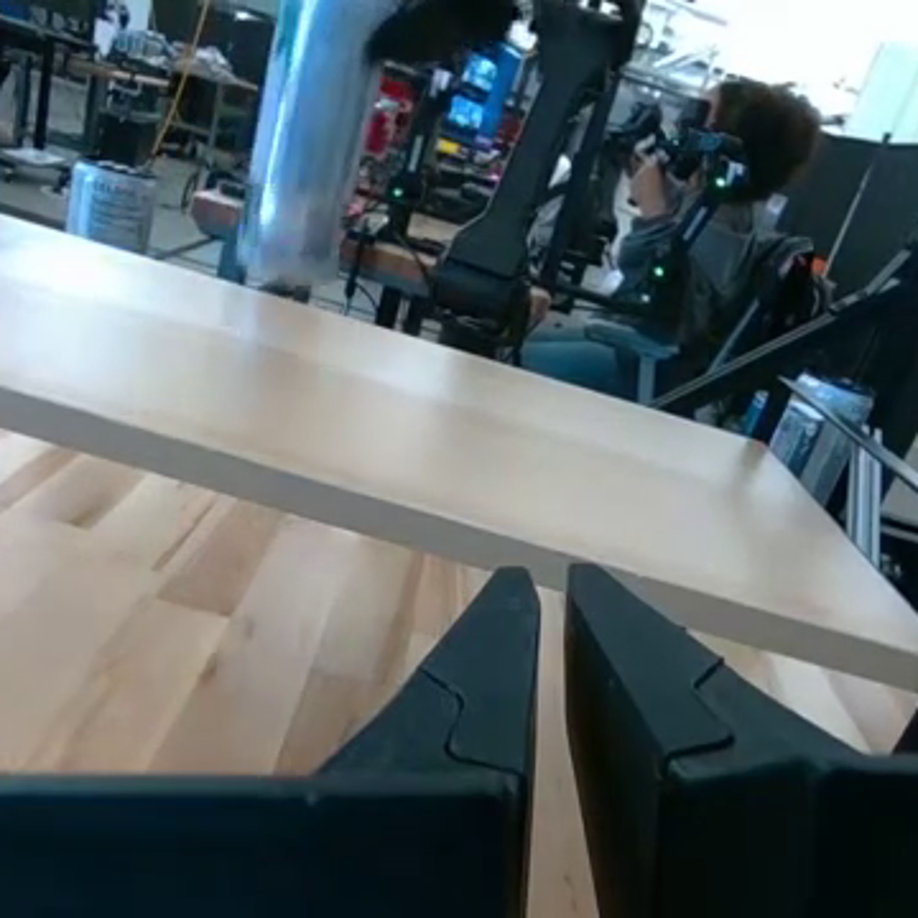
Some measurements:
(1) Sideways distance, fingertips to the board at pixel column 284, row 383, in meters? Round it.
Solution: 0.07 m left
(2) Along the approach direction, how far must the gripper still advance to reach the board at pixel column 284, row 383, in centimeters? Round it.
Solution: 19 cm
